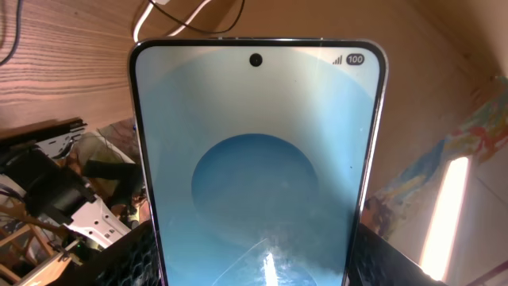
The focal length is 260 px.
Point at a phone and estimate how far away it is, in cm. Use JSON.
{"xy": [258, 107], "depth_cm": 7.3}
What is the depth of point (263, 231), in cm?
8.6
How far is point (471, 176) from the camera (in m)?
2.357
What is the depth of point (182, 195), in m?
0.082
